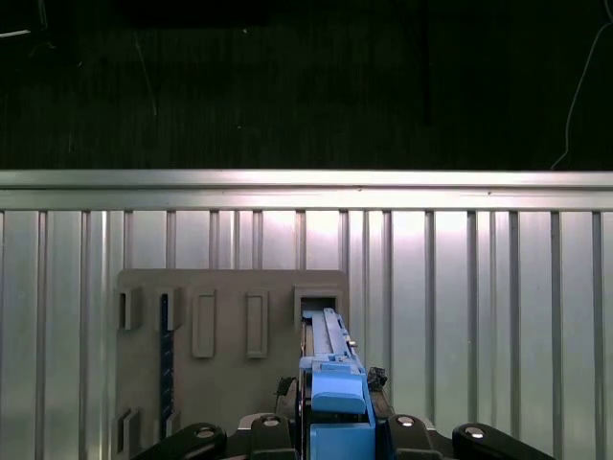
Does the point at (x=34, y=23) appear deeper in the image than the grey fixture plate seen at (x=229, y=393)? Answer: Yes.
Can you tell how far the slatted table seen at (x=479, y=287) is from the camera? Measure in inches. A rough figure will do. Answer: 14 in.
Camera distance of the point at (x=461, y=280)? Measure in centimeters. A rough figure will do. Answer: 35 cm.
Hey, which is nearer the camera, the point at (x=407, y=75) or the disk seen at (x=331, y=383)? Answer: The disk seen at (x=331, y=383).
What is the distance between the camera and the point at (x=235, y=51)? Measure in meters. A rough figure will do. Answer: 1.15 m.
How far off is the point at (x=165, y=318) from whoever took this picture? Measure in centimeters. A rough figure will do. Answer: 32 cm.
